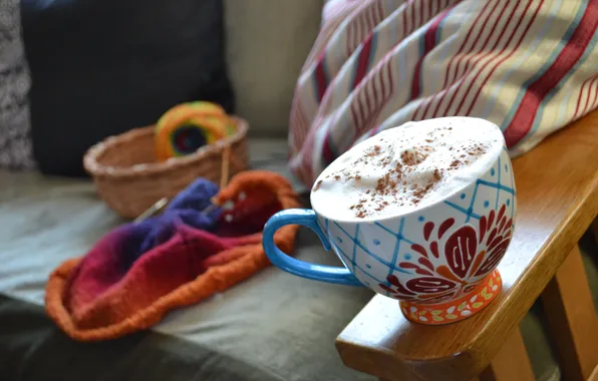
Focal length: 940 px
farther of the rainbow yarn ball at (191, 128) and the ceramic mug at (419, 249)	rainbow yarn ball
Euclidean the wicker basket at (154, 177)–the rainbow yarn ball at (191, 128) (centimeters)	10.4
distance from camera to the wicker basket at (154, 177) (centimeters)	109.2
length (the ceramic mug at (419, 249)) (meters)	0.152
